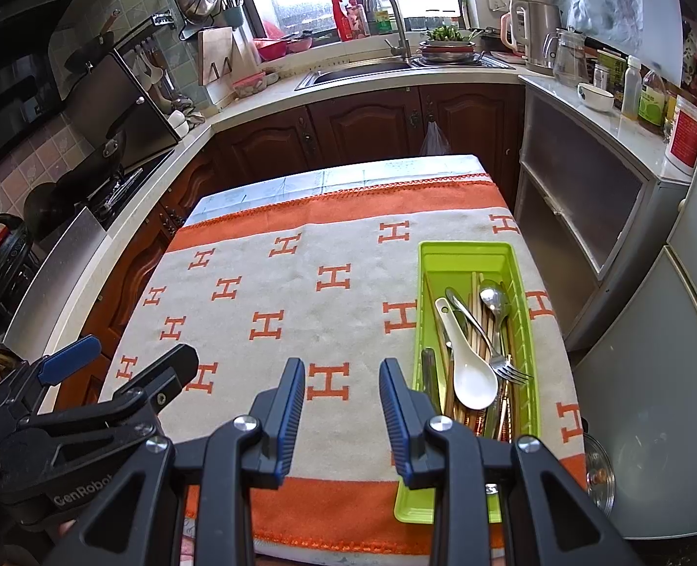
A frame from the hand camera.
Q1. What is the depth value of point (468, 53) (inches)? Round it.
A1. I'd estimate 31 in.

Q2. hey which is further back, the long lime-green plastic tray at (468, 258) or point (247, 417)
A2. Looks like the long lime-green plastic tray at (468, 258).

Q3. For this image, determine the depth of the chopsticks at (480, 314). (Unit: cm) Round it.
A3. Around 31 cm.

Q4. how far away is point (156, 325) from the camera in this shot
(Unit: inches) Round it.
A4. That's 17 in.

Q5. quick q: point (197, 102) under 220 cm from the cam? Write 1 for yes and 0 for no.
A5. 1

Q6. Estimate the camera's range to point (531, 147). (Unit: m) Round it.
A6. It's roughly 0.79 m from the lens.

